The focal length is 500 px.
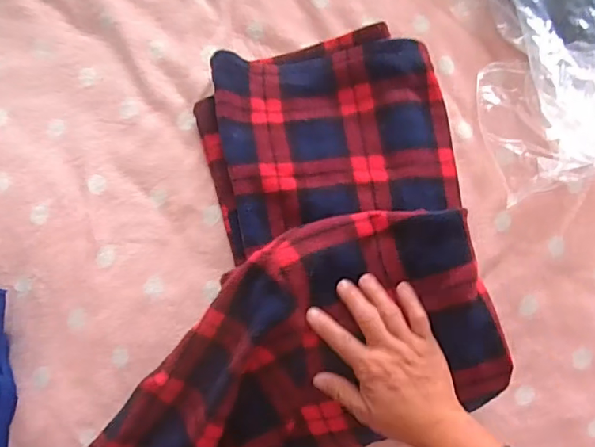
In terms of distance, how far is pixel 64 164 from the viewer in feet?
1.986

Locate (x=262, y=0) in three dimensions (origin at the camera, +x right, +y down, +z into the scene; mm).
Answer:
(-44, -278, 657)

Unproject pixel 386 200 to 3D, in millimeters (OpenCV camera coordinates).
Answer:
(100, -23, 556)

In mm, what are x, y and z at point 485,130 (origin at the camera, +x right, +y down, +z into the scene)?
(229, -111, 611)

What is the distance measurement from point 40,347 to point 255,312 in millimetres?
278

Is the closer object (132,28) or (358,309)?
(358,309)

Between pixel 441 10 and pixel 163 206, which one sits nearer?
pixel 163 206

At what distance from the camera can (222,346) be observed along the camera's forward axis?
0.482 meters

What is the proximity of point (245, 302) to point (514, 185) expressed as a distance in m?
0.343

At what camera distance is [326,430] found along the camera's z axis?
1.576ft

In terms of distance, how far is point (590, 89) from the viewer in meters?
0.565

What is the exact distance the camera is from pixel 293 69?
0.624 m

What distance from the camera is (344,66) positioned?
0.605 m

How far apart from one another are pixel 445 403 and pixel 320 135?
0.330 meters

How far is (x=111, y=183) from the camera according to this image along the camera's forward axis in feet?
1.970

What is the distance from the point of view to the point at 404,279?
0.478 metres

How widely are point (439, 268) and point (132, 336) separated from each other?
349 millimetres

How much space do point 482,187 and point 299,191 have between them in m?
0.227

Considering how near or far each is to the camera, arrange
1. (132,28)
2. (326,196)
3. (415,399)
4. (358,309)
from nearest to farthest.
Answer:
1. (415,399)
2. (358,309)
3. (326,196)
4. (132,28)

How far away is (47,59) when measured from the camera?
0.641 m

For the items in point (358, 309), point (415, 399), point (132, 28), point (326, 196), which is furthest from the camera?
point (132, 28)

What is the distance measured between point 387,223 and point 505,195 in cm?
18.6

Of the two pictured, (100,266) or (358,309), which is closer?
(358,309)
